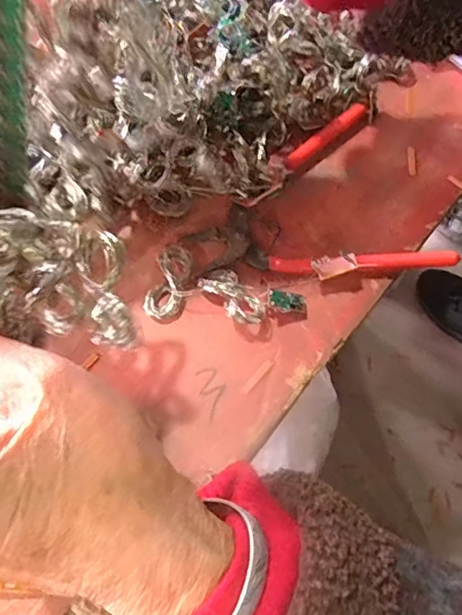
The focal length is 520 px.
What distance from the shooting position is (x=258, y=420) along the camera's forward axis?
26.8 centimetres

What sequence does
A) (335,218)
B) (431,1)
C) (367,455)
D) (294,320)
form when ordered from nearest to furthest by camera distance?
(431,1)
(294,320)
(335,218)
(367,455)

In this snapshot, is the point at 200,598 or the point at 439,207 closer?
the point at 200,598

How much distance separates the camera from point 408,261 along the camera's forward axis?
0.937ft

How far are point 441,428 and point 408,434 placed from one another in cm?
5.1

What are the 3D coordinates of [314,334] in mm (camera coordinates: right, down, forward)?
(47, 16, 285)

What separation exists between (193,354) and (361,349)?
0.58m

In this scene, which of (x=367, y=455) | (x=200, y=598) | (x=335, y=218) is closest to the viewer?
(x=200, y=598)

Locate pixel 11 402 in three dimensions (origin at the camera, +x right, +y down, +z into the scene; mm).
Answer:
(-61, 27, 154)

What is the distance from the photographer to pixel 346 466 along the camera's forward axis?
757mm

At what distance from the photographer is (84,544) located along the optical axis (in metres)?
0.15

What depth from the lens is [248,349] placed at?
11.21 inches

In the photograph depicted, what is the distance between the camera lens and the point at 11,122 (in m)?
0.23

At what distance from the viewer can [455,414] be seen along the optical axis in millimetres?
775

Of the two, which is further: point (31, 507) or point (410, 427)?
point (410, 427)

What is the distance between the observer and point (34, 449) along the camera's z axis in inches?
5.76

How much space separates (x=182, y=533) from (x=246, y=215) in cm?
19.8

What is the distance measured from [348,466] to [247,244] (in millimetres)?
554

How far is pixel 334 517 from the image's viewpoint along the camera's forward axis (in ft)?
0.65

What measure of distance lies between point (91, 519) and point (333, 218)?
8.95 inches

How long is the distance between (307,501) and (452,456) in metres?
0.64

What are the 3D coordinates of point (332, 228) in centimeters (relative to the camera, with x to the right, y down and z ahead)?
(6.3, -4.7, 31.5)

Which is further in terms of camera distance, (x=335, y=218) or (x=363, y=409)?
(x=363, y=409)
